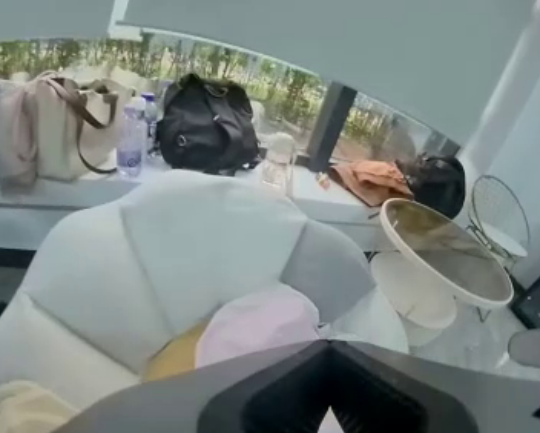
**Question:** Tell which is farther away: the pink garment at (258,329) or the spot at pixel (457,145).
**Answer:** spot at pixel (457,145)

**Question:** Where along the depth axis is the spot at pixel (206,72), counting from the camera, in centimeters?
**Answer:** 87

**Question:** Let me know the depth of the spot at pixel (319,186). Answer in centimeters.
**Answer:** 94

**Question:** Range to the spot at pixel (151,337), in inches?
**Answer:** 18

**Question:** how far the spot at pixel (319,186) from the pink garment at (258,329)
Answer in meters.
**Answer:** 0.66

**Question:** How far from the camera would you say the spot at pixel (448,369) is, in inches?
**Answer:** 2

